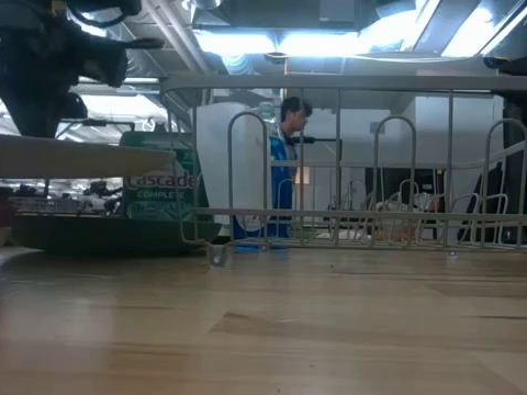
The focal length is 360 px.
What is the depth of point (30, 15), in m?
0.289
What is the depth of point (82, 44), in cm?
36.3
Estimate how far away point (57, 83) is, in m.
0.348
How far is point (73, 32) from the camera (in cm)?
36.4
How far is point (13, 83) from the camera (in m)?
0.340
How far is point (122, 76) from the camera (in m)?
0.406
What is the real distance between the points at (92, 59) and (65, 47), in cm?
2.8
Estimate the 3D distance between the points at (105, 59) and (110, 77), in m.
0.032
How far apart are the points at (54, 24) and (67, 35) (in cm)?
1.5
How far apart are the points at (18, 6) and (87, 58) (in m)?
0.082
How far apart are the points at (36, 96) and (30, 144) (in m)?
0.048
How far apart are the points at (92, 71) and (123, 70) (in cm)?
3.1
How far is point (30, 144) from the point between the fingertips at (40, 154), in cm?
1.2
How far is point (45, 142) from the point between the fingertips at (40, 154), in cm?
1.4
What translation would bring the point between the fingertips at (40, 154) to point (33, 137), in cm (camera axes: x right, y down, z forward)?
-0.2, -1.5, -0.6
